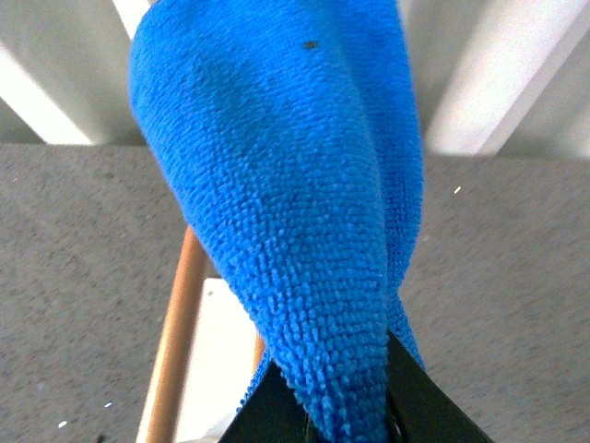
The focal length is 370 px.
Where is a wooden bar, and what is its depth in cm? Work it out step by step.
Pixel: (175, 341)
Endpoints: (161, 333), (193, 339)
Span in the image = sqrt((193 - 161)^2 + (339 - 333)^2) = 33 px
True span ≈ 1.4 cm
Distance from the camera = focal length * true span / span in the image = 370 * 1.4 / 33 = 15.7 cm
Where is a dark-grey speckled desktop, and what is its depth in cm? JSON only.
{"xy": [499, 277], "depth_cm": 32.6}
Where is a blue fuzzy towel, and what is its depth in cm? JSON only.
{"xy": [286, 185], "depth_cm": 7.5}
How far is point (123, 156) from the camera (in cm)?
40.8
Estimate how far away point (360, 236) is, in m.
0.07
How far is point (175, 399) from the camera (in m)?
0.15
